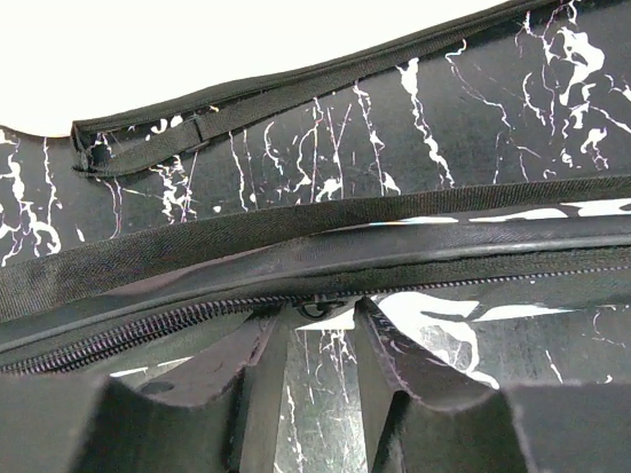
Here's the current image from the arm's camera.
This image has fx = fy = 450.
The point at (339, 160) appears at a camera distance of 0.321 metres.
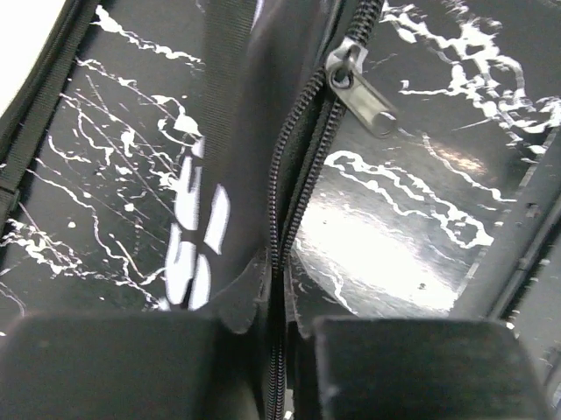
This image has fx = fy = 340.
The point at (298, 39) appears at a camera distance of 0.120 metres.
